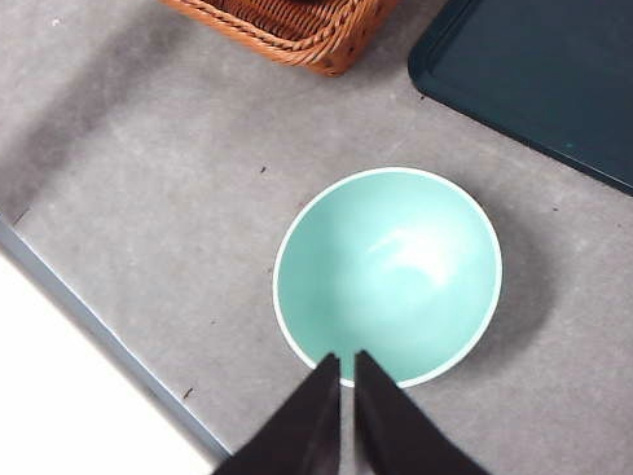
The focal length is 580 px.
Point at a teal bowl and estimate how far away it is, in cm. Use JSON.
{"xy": [387, 271], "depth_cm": 35.3}
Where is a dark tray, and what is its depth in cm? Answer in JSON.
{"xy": [590, 39], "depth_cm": 36.8}
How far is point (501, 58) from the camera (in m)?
0.384
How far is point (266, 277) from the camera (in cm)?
38.1
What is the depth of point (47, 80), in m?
0.521
